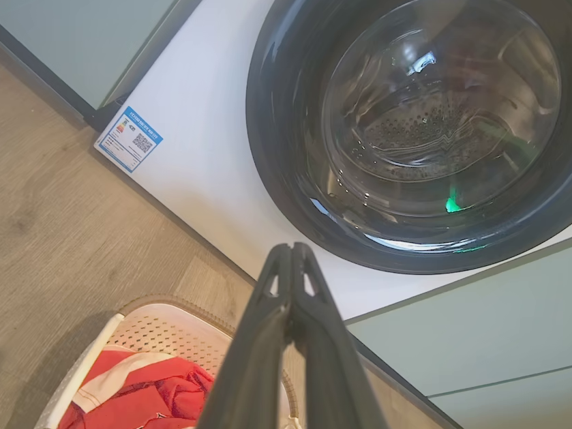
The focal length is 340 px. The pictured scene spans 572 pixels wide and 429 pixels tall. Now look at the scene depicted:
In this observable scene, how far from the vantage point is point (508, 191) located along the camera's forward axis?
45.4 centimetres

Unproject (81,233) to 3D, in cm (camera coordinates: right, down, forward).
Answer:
(-31.2, 2.9, 52.0)

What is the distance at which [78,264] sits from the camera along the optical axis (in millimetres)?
496

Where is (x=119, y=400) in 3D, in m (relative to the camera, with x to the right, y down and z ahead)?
(-0.197, 0.220, 0.399)

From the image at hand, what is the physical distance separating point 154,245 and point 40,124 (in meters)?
0.270

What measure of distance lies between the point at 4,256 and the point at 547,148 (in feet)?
2.350

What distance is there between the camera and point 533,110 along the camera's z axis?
0.402 m

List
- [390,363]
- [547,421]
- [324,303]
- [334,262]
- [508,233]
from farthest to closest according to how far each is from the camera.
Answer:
[547,421] → [390,363] → [334,262] → [508,233] → [324,303]

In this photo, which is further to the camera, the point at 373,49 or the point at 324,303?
the point at 373,49

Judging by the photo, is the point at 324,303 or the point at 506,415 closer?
the point at 324,303

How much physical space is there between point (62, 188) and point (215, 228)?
249 millimetres

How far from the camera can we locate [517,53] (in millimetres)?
370

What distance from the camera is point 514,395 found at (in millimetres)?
865

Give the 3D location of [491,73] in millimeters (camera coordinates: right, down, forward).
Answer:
(254, -174, 394)

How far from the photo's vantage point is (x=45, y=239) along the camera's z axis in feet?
1.571

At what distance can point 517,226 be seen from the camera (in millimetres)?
464

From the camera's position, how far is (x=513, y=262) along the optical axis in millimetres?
563

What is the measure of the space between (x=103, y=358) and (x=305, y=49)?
451mm

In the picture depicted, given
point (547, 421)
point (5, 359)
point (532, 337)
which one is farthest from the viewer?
point (547, 421)

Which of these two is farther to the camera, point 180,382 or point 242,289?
point 242,289

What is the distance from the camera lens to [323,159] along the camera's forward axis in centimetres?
48.3

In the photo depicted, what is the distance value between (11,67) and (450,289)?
87.2cm

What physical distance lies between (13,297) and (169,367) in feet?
0.699
